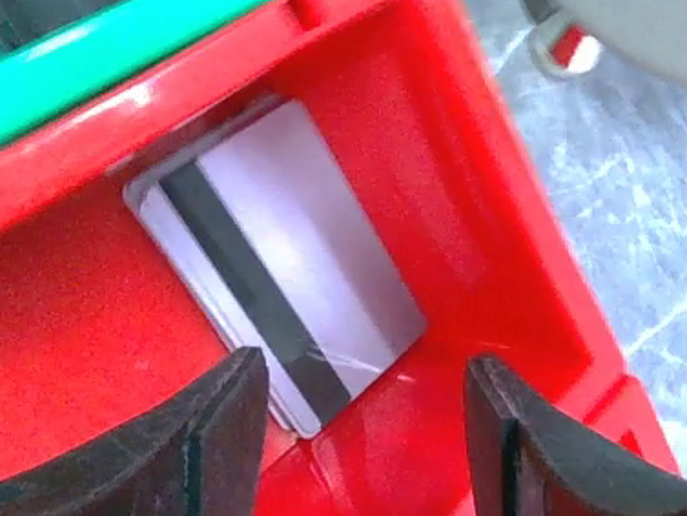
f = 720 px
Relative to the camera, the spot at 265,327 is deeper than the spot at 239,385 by 3.6 inches.
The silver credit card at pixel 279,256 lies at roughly 8.3 inches from the camera.
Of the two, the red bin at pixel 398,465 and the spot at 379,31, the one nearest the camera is the spot at 379,31.
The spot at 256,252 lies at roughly 8.2 inches from the camera.
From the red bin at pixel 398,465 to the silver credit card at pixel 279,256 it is 2.7 inches.
